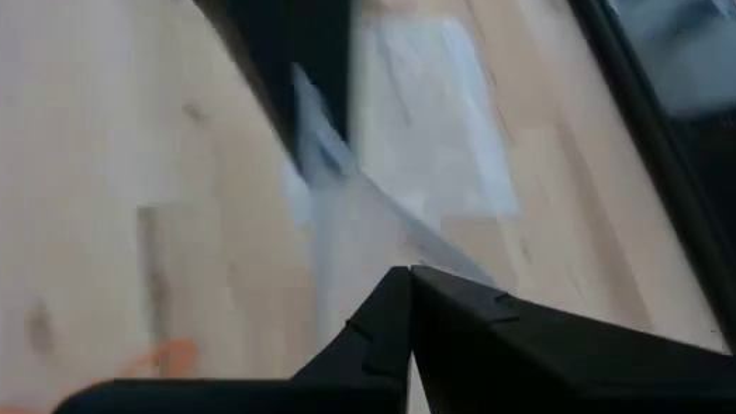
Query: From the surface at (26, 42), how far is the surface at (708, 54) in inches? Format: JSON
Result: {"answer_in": 60.8}
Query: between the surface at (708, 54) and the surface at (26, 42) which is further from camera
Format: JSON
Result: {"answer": "surface at (708, 54)"}
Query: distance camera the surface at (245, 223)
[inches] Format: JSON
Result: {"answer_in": 10.4}
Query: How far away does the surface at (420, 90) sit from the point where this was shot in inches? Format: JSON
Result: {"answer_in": 12.9}
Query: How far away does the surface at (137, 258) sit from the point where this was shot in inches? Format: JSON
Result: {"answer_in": 9.7}
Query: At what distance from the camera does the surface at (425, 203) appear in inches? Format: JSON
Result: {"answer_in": 11.7}
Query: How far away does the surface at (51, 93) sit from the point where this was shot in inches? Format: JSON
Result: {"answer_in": 10.4}
